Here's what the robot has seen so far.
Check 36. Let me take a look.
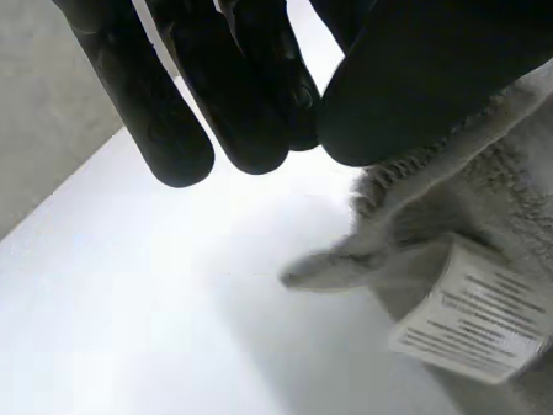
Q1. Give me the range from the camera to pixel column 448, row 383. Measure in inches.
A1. about 7.8 in

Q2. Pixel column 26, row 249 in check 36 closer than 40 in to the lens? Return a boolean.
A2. true

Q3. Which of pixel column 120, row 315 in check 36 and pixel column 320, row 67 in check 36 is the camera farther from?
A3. pixel column 320, row 67 in check 36

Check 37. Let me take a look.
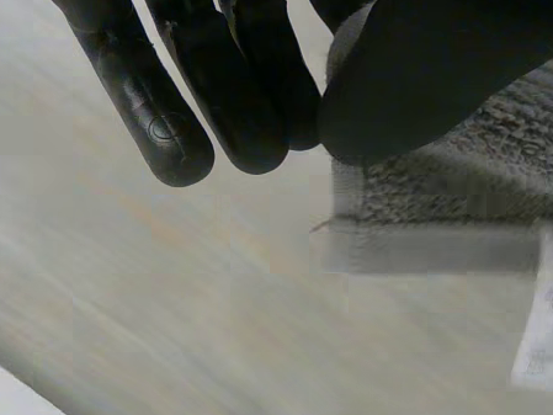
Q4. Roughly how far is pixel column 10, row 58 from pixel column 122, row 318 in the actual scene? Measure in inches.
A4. about 14.0 in

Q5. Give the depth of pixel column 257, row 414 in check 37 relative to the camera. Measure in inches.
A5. about 21.5 in

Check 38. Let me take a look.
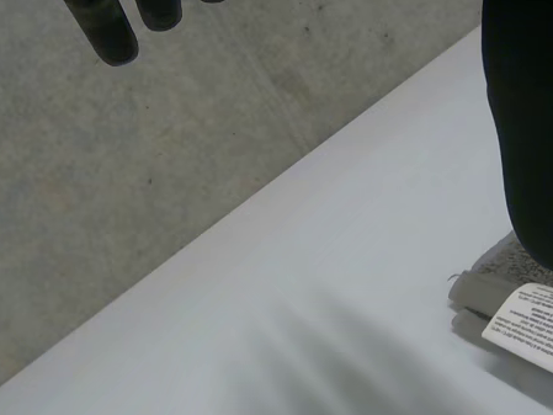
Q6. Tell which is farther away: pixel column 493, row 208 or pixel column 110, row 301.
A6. pixel column 110, row 301

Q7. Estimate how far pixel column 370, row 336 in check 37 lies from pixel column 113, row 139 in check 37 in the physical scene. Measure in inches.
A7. about 14.9 in

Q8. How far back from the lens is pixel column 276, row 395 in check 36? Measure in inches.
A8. about 9.6 in

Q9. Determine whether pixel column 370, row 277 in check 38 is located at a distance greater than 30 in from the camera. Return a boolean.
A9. false

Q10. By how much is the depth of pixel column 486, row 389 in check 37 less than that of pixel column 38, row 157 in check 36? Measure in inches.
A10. 4.4 in

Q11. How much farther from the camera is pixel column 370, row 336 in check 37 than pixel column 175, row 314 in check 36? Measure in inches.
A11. 8.2 in

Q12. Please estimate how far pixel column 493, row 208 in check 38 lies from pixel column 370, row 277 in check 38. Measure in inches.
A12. about 3.9 in

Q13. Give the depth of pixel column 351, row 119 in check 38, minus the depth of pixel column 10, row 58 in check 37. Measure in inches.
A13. 4.8 in

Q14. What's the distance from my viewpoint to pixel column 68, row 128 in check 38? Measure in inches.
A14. about 24.1 in

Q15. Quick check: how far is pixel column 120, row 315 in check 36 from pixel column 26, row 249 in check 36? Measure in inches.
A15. about 10.4 in

